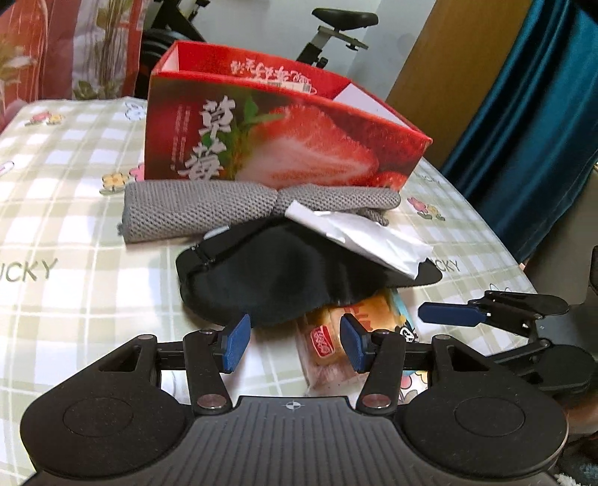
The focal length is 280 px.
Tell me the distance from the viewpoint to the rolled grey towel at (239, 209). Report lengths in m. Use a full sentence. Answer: By my estimate, the rolled grey towel at (239, 209) is 0.238 meters from the camera.
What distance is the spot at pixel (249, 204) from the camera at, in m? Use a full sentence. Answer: By my estimate, the spot at pixel (249, 204) is 0.243 meters from the camera.
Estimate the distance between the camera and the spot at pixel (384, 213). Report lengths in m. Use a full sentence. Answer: The camera depth at the spot at pixel (384, 213) is 0.381 meters.
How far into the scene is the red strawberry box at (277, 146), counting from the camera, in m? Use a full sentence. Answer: The red strawberry box at (277, 146) is at a depth of 0.248 meters.
